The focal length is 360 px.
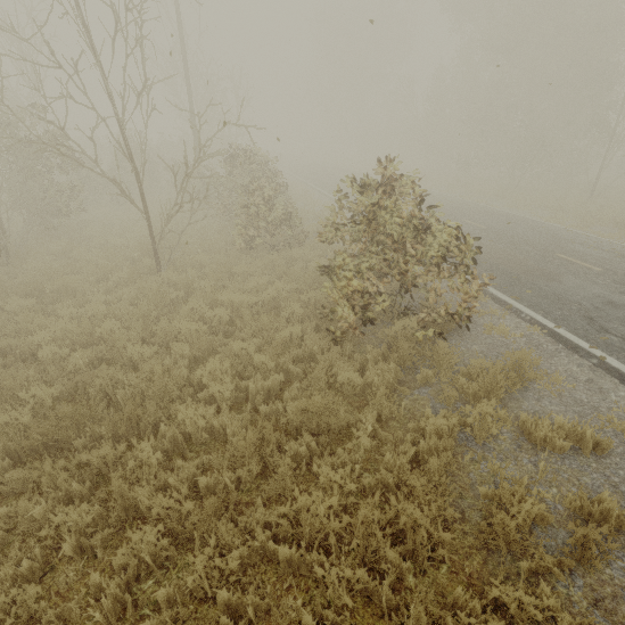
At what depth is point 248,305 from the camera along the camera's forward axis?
8.81m

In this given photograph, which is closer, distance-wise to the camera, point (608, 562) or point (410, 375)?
point (608, 562)

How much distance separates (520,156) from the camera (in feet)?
74.5

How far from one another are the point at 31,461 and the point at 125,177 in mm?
20993

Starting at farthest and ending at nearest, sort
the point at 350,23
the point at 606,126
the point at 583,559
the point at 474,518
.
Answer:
the point at 350,23, the point at 606,126, the point at 474,518, the point at 583,559

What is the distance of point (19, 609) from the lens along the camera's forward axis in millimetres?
3257

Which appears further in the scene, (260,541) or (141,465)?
(141,465)

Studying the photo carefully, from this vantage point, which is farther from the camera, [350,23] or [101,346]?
[350,23]

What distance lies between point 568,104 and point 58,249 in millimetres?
28626

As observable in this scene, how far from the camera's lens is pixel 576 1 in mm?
21348

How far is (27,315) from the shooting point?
7257mm

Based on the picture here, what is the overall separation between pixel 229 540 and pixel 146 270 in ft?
29.3

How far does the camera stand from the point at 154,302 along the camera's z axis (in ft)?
27.4

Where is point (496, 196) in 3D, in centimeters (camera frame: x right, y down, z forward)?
(1106, -700, 2171)

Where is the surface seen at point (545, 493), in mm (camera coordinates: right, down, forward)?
(2667, 2063, 4256)

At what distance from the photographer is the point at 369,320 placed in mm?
6776

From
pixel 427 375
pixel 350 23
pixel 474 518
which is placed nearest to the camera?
pixel 474 518

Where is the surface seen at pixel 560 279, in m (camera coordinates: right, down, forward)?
(6.52, -0.88, 9.60)

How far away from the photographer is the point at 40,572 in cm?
367

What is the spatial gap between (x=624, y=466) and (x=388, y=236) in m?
4.68
